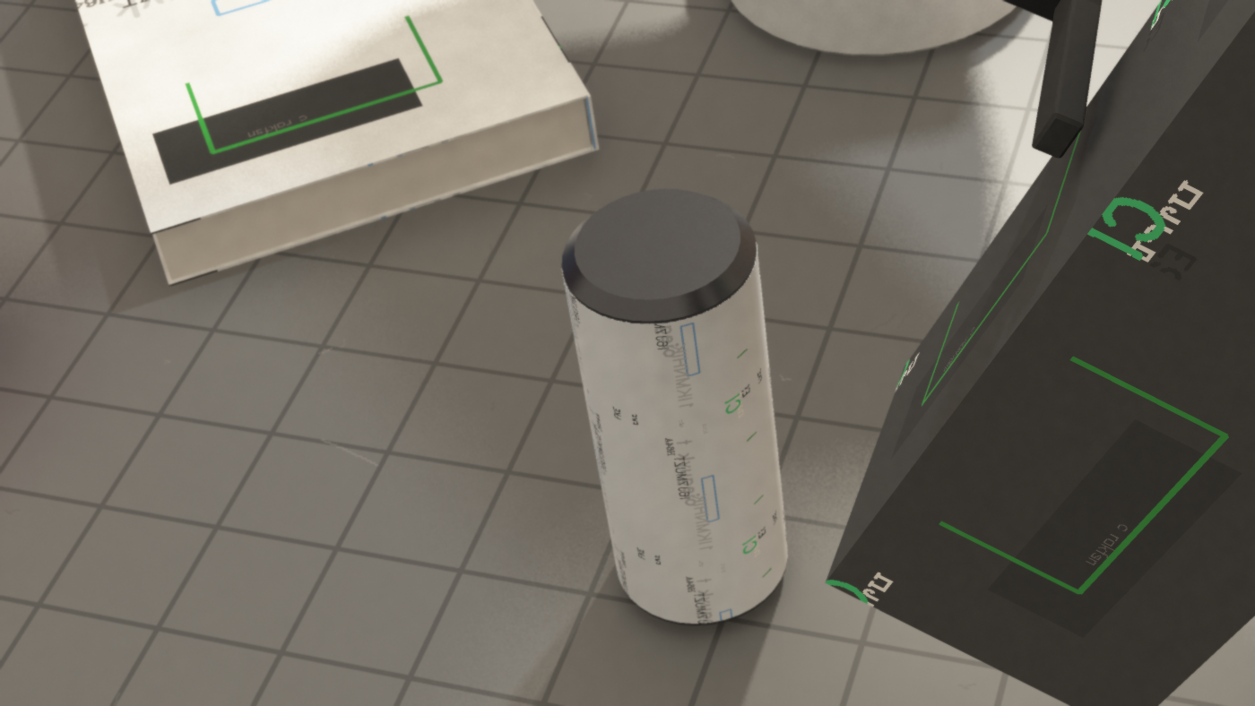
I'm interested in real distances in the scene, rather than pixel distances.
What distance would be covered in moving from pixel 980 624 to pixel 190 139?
1.536 ft

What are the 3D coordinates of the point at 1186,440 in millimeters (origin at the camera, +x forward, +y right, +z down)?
(403, 100, 16)

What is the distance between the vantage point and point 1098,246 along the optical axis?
0.38 meters

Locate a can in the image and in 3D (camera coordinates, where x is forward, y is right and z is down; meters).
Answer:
(679, 401), at (0.607, 0.014, 0.013)

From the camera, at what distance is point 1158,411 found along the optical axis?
0.40 m

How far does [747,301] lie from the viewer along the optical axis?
599 millimetres

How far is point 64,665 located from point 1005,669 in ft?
1.12

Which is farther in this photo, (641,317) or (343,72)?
(343,72)

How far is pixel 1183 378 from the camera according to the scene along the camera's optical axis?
39.2 cm

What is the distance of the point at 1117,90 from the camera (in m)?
0.42

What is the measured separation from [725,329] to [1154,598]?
18.6 centimetres

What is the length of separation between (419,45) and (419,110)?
4.2cm

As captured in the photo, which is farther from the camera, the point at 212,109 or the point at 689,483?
the point at 212,109

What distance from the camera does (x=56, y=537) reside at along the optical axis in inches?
29.00

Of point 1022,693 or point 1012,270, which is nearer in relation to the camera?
point 1012,270

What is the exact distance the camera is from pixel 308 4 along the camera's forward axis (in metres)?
0.90

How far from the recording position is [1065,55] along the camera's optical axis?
1.363ft

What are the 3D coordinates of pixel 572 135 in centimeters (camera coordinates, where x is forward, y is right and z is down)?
(84.4, -2.1, -8.2)
